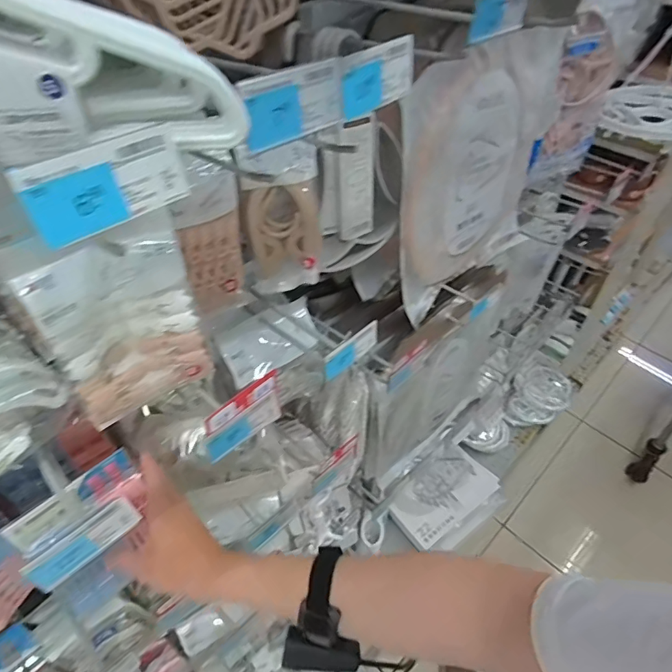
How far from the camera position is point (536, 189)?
1194mm

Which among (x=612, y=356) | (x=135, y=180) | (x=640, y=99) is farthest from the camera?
(x=612, y=356)

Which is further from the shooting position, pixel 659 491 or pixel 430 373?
pixel 659 491

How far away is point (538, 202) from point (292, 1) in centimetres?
90.9

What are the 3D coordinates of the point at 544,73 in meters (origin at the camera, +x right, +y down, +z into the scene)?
(0.343, -0.432, 0.788)

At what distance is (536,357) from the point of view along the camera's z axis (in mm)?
2013

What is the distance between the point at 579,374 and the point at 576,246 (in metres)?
0.650

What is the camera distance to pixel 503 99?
0.717 meters

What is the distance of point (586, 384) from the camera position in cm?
210.3

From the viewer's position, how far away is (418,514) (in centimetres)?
144.0

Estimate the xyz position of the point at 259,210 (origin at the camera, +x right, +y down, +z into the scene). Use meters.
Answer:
(-0.080, -0.131, 0.500)

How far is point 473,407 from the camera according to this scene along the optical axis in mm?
1253

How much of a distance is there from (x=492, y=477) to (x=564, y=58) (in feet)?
3.977

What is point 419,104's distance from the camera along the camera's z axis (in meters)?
0.583

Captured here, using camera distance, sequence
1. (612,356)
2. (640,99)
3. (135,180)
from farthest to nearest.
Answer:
(612,356), (640,99), (135,180)

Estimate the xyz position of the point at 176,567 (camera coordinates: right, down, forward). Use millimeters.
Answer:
(-151, 219, 452)

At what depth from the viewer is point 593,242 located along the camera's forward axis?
1.701 meters

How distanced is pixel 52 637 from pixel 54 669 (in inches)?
2.76

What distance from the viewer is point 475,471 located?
1.565m

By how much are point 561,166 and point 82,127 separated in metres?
1.104

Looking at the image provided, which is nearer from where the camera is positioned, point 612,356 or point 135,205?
point 135,205

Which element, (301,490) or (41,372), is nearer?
(41,372)

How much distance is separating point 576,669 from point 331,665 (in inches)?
8.81
